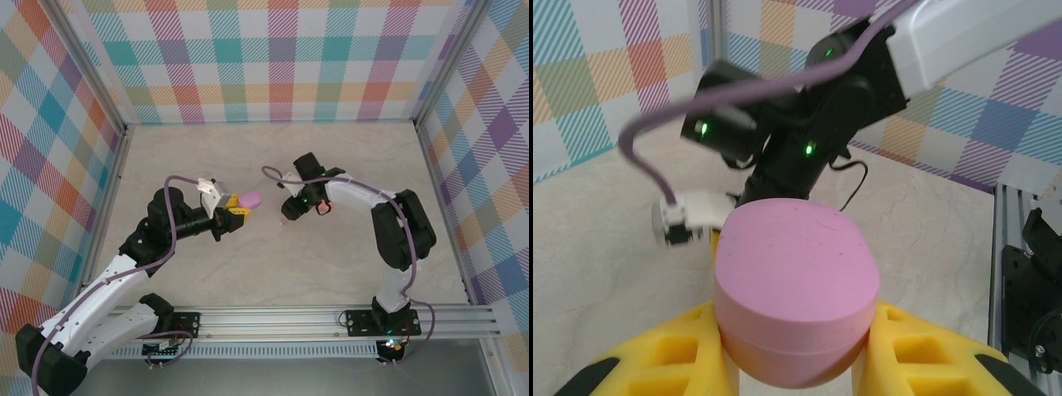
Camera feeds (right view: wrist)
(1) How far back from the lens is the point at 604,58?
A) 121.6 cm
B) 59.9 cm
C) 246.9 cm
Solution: B) 59.9 cm
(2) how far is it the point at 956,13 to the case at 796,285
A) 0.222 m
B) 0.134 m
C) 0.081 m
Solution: A) 0.222 m
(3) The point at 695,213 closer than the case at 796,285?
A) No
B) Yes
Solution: A) No
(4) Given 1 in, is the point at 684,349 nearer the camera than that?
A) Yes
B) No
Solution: B) No
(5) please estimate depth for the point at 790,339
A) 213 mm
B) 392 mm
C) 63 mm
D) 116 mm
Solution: C) 63 mm
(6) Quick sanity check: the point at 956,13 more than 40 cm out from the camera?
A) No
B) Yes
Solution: A) No
